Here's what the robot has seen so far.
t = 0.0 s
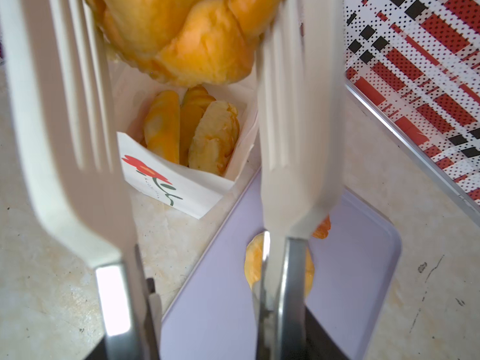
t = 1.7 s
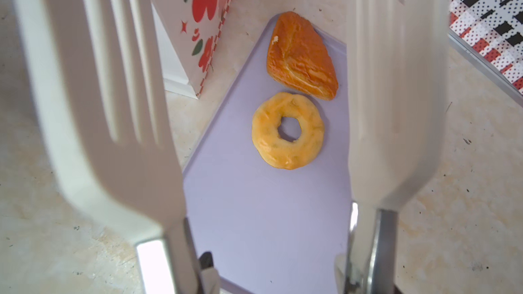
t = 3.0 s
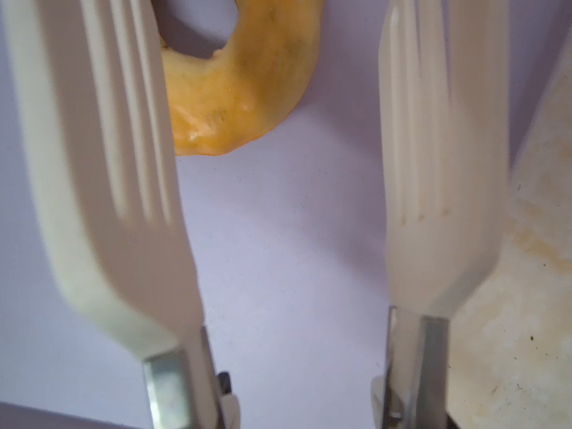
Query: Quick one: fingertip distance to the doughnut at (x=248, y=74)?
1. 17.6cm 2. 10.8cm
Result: 2
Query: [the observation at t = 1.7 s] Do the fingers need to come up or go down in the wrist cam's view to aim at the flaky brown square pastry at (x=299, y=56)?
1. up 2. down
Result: 1
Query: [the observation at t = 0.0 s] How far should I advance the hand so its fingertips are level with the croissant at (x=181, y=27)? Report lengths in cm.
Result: 1.9cm
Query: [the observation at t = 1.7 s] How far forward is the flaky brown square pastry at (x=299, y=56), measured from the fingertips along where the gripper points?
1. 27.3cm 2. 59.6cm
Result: 1
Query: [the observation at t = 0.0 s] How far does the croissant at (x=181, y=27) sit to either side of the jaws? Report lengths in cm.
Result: left by 0.8cm
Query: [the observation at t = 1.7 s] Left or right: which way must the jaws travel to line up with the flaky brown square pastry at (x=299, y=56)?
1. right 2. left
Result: 1
